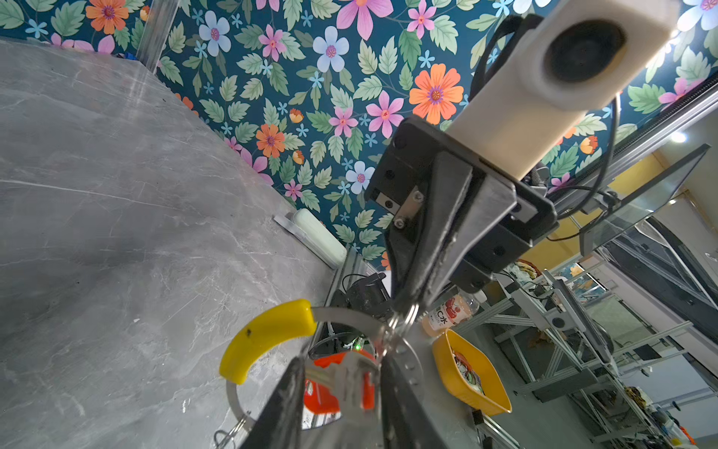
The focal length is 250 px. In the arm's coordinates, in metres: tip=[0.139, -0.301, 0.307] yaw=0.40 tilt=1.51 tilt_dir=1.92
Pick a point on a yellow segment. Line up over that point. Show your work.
Yellow segment: pixel (285, 323)
Going straight down, the gripper lands at: (342, 372)
Gap right in the picture ≈ -0.021 m
Gap up in the picture ≈ 0.021 m
Picture right, in the arm's axes = (cos(yaw), sin(yaw)) = (cos(0.40), sin(0.40)) = (0.921, 0.389)
Picture up, in the arm's axes = (-sin(yaw), cos(yaw)) = (-0.389, 0.921)
Move = gap right × picture right + gap up × picture up = -0.021 × (0.921, 0.389) + 0.021 × (-0.389, 0.921) = (-0.028, 0.011) m
New position = tip + move = (0.139, -0.301) + (-0.028, 0.011) = (0.111, -0.290) m
Length of the move = √((-0.028)² + 0.011²) = 0.030 m
Lined up already (within 0.02 m)? 0.030 ≥ 0.02, so no
